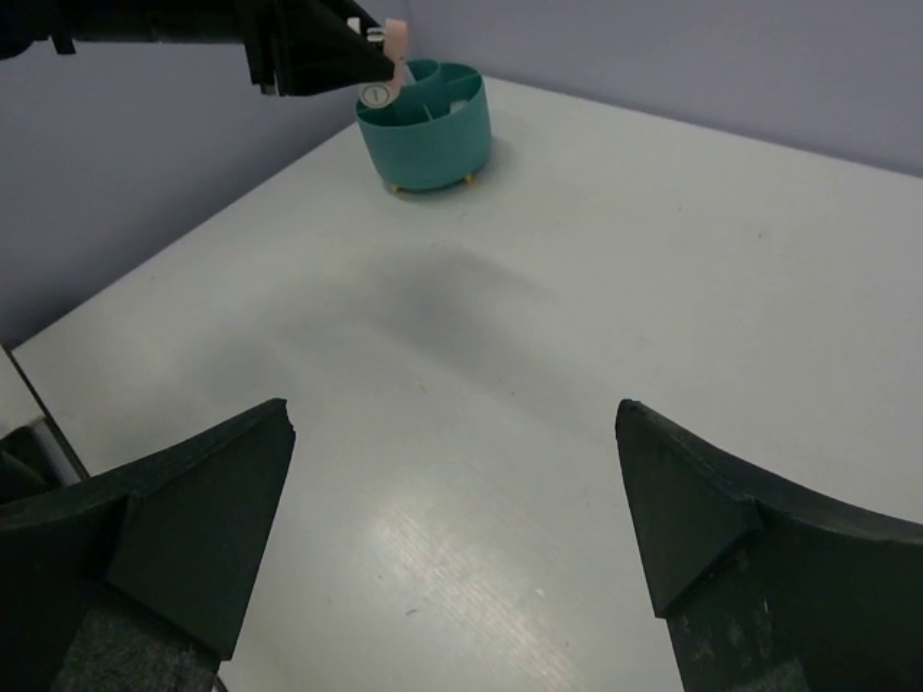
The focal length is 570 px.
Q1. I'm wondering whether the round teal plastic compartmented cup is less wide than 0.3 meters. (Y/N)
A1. Y

